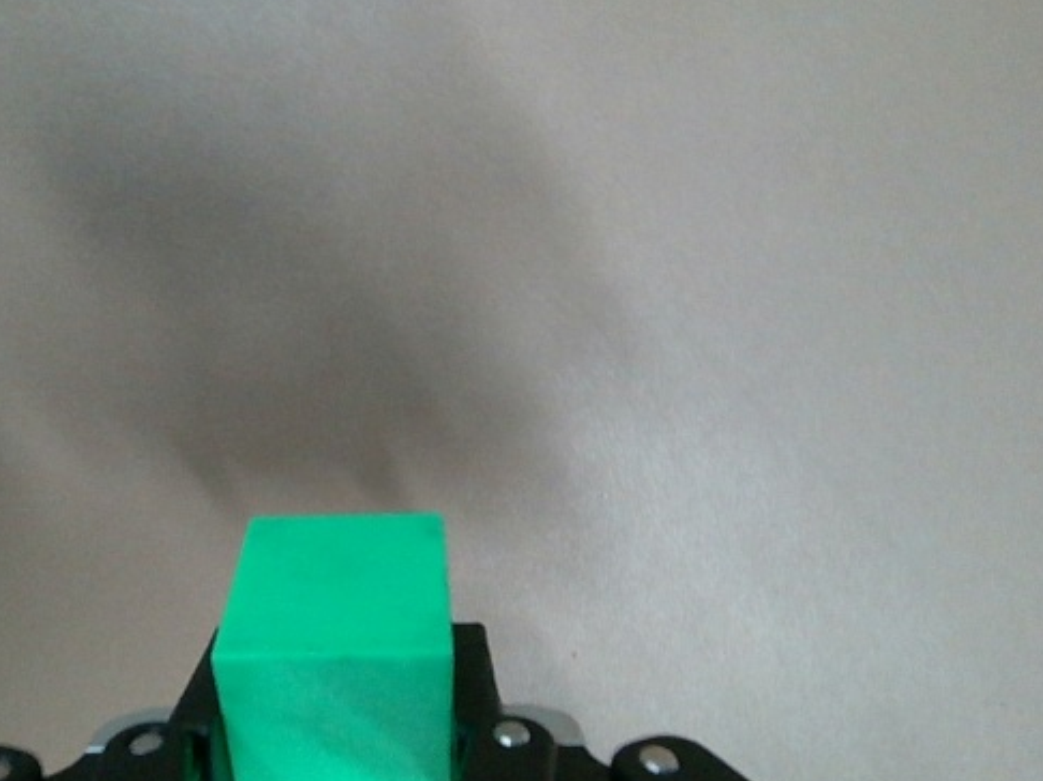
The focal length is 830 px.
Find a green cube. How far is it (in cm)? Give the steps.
Pixel: (335, 636)
Endpoints: (213, 665), (451, 665)
Size in the image = 451 - 213 = 238 px
True size ~ 3.5 cm
Depth = focal length * true size / size in the image = 830 * 3.5 / 238 = 12.2 cm
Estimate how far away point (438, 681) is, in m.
0.12
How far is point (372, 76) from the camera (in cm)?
20.6
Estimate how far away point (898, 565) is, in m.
0.20
